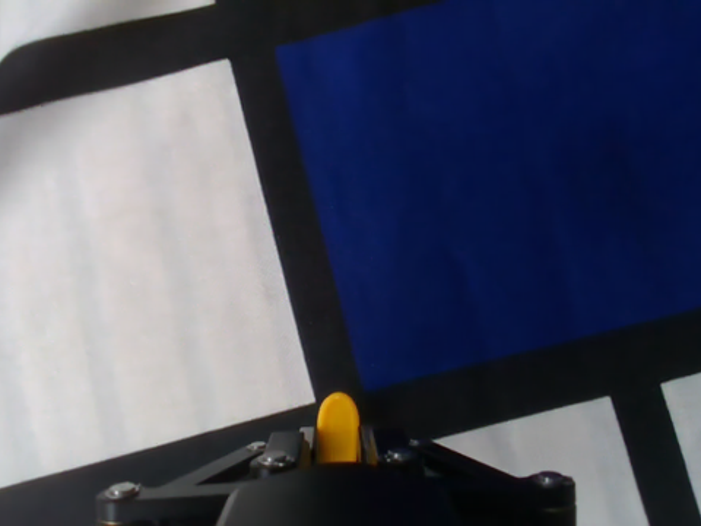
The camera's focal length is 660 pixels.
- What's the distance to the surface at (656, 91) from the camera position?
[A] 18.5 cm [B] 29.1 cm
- [B] 29.1 cm
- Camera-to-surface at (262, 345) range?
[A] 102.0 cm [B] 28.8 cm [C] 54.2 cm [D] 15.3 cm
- [B] 28.8 cm
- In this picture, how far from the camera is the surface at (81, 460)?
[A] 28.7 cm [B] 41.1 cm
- [A] 28.7 cm
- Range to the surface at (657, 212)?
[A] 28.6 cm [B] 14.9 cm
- [A] 28.6 cm
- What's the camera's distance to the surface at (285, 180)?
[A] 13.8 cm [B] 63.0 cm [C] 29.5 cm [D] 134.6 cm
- [C] 29.5 cm
